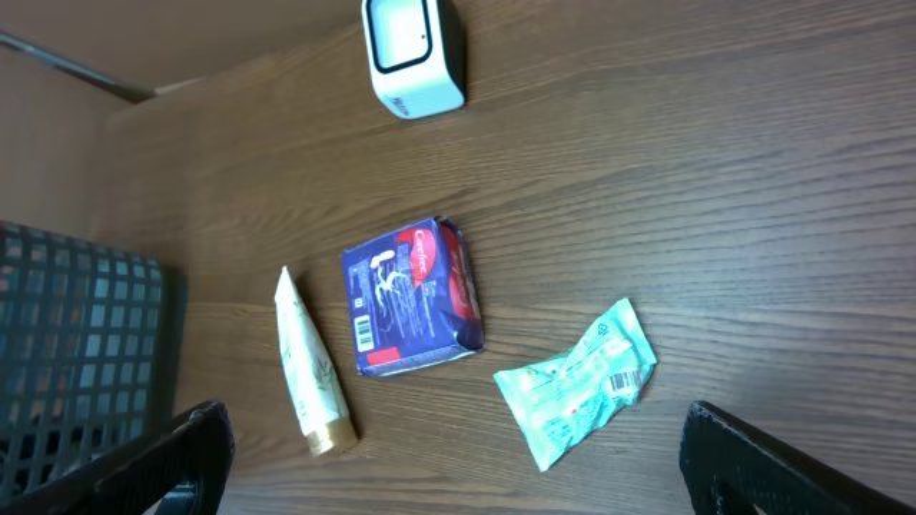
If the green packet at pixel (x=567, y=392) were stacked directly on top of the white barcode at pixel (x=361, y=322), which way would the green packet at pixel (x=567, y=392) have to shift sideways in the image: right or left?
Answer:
Left
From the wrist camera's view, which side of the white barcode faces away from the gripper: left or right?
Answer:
Left
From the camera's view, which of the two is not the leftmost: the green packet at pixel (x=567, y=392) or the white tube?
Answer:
The green packet
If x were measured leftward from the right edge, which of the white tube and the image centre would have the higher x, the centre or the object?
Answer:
The object
